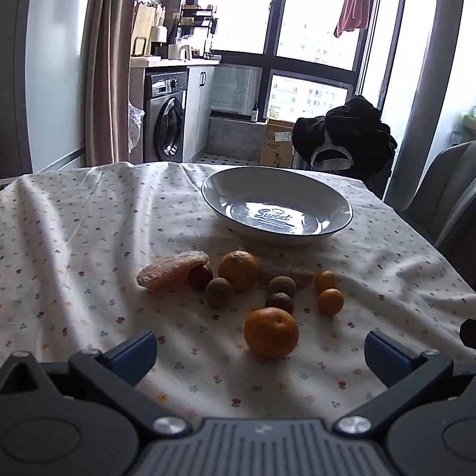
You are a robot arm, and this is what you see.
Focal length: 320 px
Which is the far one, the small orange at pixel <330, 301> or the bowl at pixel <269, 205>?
bowl
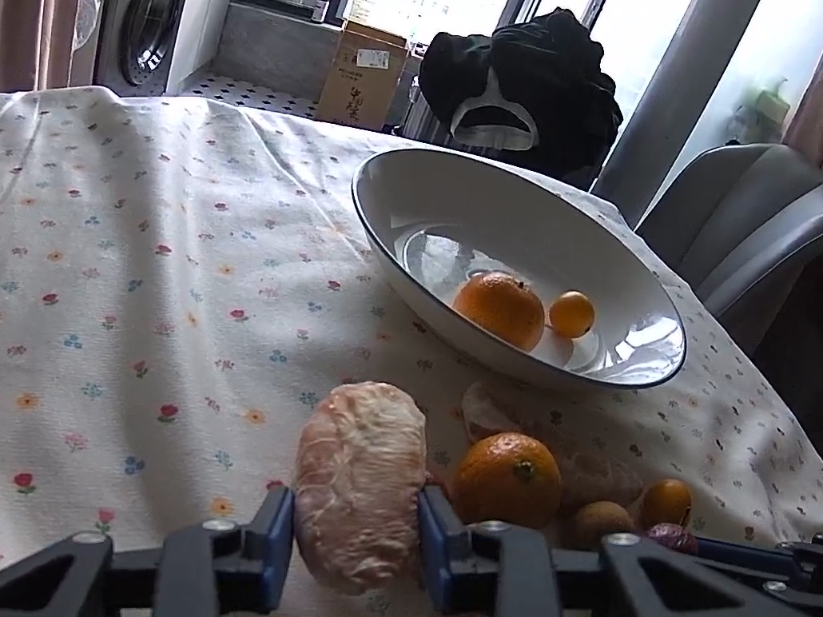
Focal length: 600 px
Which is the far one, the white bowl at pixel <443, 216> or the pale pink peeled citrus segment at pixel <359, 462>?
white bowl
